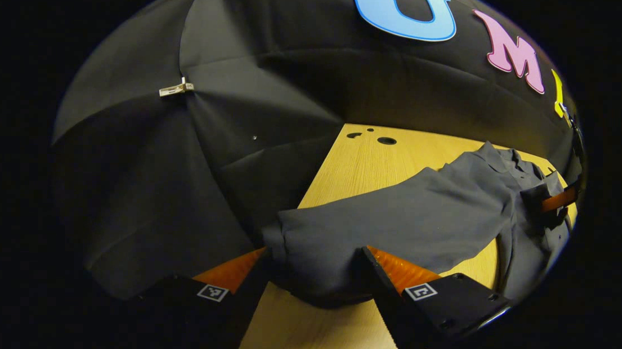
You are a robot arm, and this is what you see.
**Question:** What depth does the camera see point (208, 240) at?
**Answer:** 43.9 cm

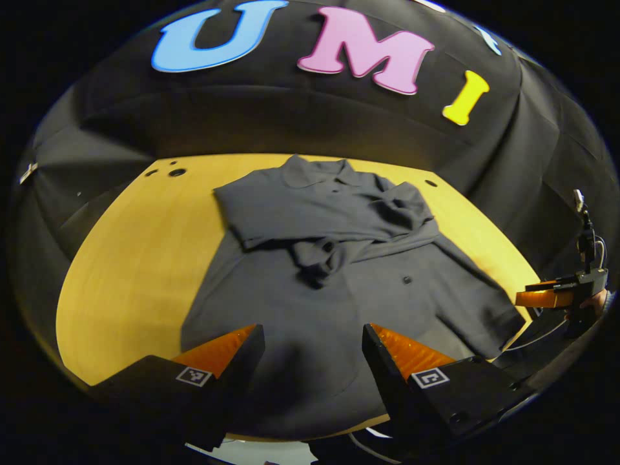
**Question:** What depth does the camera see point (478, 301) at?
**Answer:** 26.0 cm

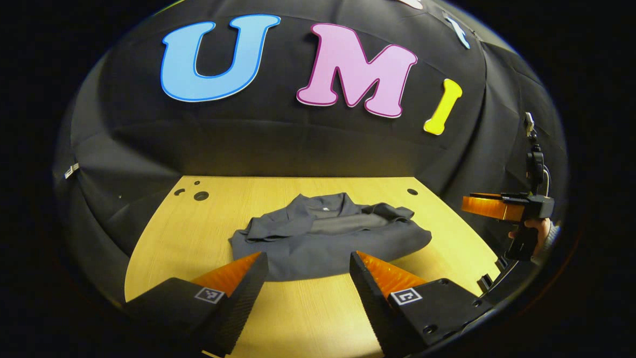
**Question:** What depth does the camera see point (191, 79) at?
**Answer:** 25.1 cm

